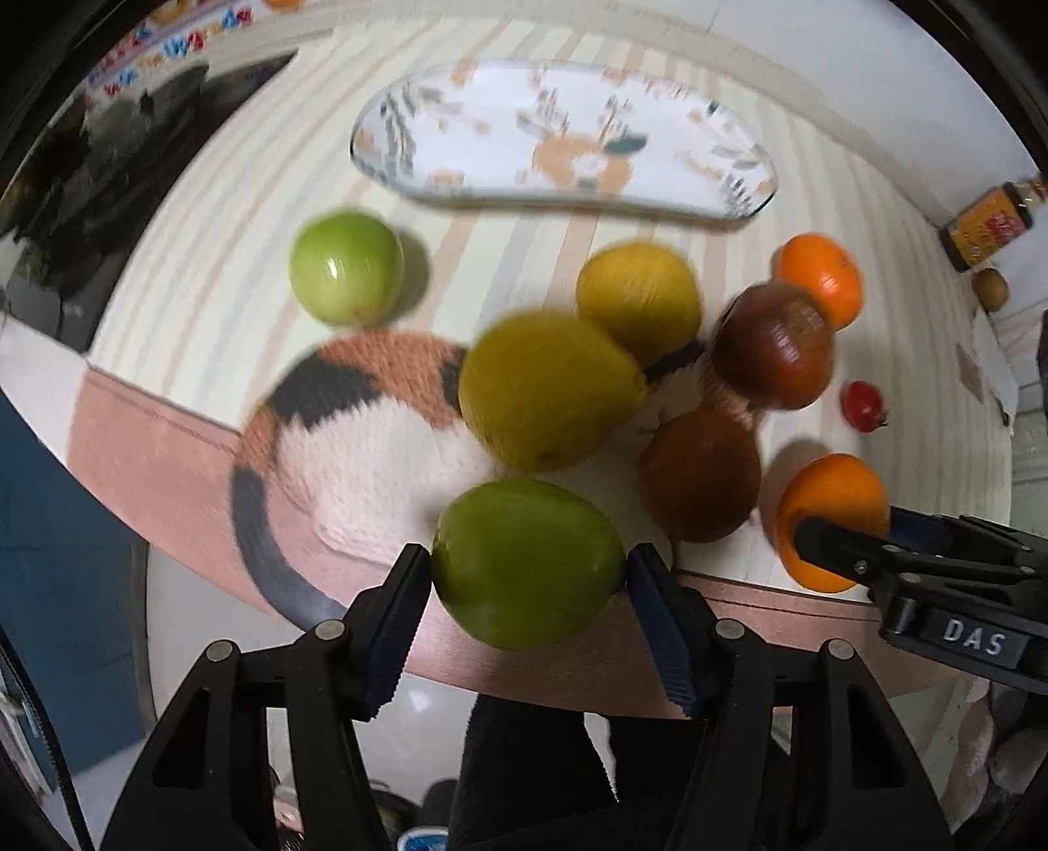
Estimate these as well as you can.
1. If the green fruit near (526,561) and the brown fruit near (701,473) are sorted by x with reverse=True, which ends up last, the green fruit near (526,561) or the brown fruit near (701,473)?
The green fruit.
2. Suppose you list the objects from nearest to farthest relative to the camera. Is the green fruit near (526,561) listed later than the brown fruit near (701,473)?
No.
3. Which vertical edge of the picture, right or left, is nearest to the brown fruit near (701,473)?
Right.
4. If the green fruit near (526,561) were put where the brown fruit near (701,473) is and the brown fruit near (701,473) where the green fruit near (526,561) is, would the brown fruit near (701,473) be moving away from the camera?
No.
